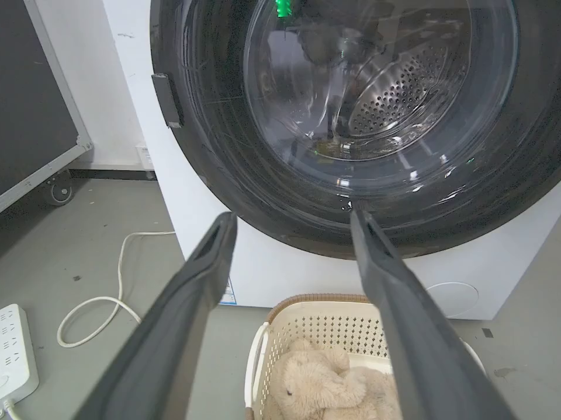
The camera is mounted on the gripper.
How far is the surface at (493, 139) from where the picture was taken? 32.1 centimeters
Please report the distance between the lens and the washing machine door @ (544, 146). 28.8 centimeters
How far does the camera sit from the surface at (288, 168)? 41.0 centimeters
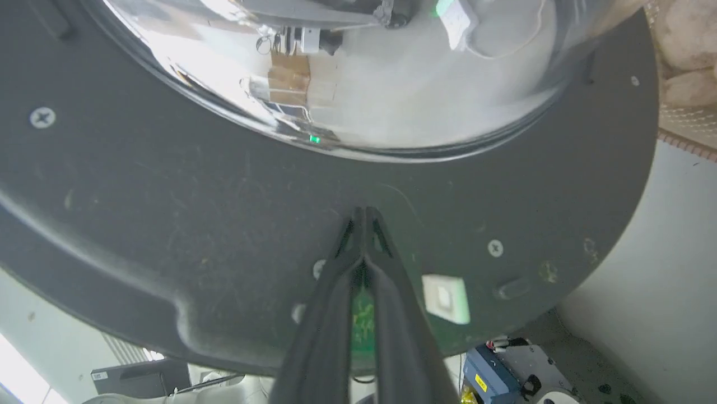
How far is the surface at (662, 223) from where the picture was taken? 38.9 centimeters
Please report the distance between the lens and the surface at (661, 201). 38.8 centimeters
